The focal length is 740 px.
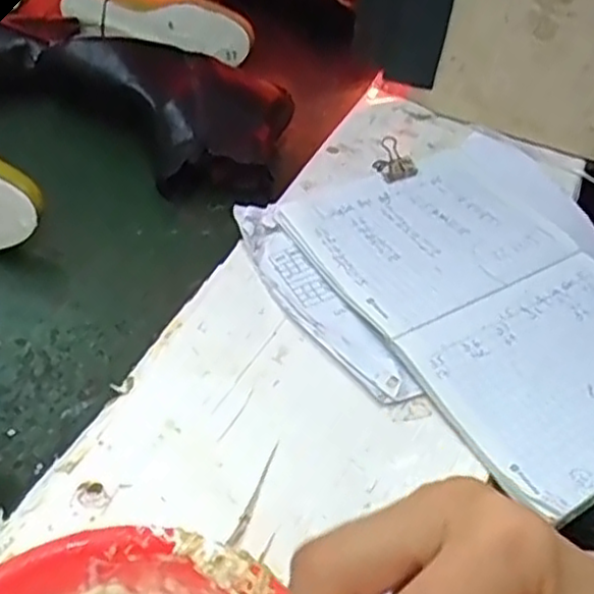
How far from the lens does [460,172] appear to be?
0.676 metres

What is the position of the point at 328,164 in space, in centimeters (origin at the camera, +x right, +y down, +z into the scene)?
(2.9, -12.2, 68.0)

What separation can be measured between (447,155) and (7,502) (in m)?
0.469

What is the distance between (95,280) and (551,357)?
36.6 centimetres

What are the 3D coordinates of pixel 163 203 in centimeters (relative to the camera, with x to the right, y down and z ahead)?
(-12.2, -8.6, 68.0)

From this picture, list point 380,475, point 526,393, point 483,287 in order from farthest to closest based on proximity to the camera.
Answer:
point 483,287 → point 526,393 → point 380,475

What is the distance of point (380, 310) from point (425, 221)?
0.385 feet

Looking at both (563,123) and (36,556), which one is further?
(563,123)

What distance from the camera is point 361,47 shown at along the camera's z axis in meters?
0.760

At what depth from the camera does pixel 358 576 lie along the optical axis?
8.12 inches

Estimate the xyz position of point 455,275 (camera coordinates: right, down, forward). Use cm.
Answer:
(12.4, -1.7, 57.7)

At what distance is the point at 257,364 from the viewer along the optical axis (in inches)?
20.47

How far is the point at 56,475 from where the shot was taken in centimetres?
45.5

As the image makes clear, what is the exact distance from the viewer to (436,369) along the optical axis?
1.691 feet

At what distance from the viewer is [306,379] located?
1.679 ft

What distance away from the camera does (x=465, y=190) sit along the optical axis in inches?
25.99

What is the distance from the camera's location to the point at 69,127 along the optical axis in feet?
2.572

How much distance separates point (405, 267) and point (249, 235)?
126 millimetres

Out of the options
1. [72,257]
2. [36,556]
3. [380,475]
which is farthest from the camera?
[72,257]

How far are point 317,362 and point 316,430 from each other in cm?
5.3

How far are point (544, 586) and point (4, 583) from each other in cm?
25.2

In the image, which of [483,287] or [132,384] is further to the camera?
[483,287]

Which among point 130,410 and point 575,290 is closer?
point 130,410
